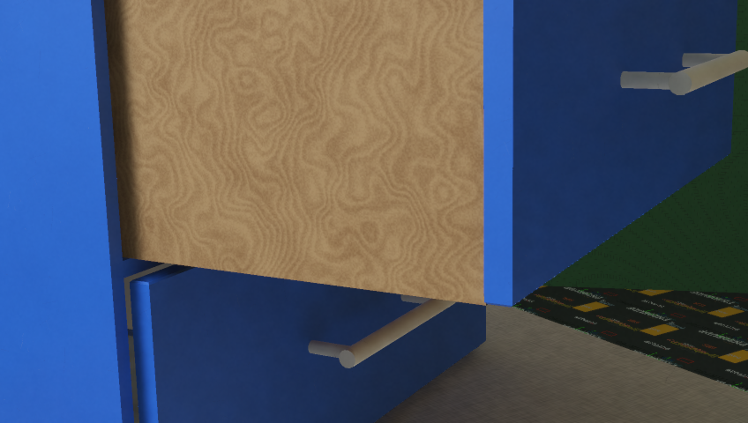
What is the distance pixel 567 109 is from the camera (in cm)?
48.0

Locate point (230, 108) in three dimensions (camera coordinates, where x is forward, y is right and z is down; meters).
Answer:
(0.492, -0.062, -0.045)

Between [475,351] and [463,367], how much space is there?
3.8 cm

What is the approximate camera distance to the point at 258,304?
61.5 cm

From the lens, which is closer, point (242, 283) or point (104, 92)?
point (104, 92)

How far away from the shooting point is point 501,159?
433mm

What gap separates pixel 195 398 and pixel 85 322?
0.071m

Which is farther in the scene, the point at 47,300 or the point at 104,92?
the point at 47,300

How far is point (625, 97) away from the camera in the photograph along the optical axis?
552 mm

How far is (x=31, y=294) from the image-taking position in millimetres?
555

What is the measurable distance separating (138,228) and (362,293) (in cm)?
21.6

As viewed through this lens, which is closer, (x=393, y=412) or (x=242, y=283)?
(x=242, y=283)

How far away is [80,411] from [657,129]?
0.333m

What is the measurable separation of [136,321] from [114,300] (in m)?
0.018

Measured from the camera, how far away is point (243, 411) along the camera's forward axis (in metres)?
0.611

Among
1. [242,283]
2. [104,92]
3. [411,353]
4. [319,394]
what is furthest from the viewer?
[411,353]

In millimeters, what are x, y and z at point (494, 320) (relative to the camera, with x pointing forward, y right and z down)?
(987, 105, 95)

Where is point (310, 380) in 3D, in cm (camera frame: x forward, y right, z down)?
(67.0, -3.7, 10.0)

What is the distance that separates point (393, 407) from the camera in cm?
76.9

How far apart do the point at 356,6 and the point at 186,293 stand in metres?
0.184

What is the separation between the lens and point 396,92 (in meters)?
0.451

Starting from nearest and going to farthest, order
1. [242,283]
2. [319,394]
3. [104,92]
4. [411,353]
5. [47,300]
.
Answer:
[104,92] < [47,300] < [242,283] < [319,394] < [411,353]

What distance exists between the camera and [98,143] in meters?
0.514
